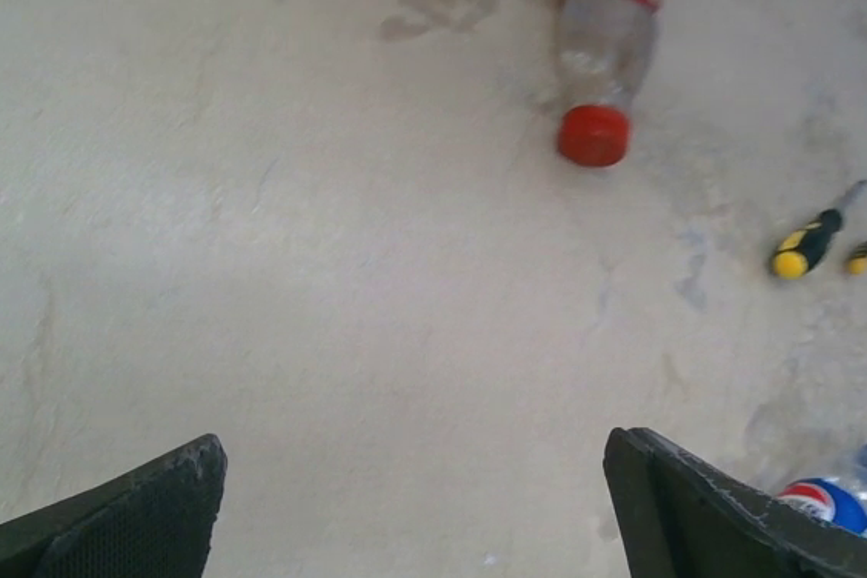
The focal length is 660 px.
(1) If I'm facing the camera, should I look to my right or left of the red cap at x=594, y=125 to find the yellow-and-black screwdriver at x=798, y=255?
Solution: Left
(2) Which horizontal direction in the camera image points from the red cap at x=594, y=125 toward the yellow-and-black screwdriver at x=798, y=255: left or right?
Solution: Right
